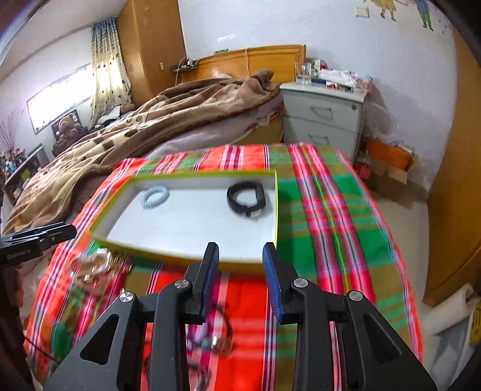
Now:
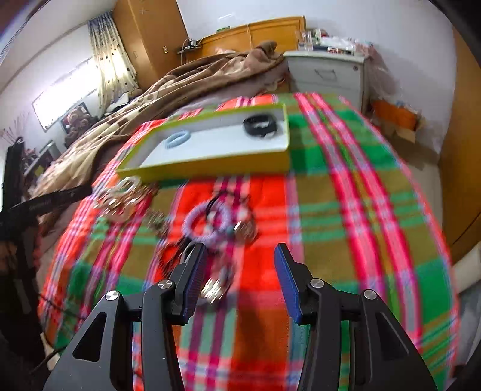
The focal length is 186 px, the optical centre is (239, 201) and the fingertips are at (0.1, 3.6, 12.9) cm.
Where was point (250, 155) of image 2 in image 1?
[231, 259]
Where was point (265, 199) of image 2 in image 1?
[244, 308]
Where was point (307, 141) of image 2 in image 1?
[298, 226]
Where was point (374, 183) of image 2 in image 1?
[363, 287]
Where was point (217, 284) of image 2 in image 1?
out of view
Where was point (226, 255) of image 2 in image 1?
[201, 366]
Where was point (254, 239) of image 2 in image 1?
[229, 352]
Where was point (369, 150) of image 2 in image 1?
[365, 239]
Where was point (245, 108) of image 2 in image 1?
[231, 169]
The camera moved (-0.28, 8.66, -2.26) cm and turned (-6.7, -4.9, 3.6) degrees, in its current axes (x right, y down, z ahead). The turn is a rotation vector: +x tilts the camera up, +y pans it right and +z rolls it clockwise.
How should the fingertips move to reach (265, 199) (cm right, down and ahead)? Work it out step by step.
Same point in image 1: (244, 308)
Lens distortion: too large to triangulate
Estimated depth ~ 19.3 cm
Right of the camera = (x - centre x) * depth / focal length = (265 - 239) * 19.3 / 186 = 2.7 cm
Down from the camera = (y - centre y) * depth / focal length = (199 - 201) * 19.3 / 186 = -0.2 cm
Offset = (right, down, depth) - fingertips = (2.7, -0.2, 19.3) - (0.1, 3.6, 12.9) = (2.6, -3.8, 6.4) cm
Between the fingers? no
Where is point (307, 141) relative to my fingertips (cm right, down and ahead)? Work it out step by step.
Same point in image 1: (298, 226)
Lens distortion: too large to triangulate
Estimated depth ~ 24.4 cm
Right of the camera ~ 9.9 cm
Down from the camera ~ -8.6 cm
Offset = (right, down, depth) - fingertips = (9.9, -8.6, 24.4) - (0.1, 3.6, 12.9) = (9.8, -12.2, 11.5) cm
Between the fingers? no
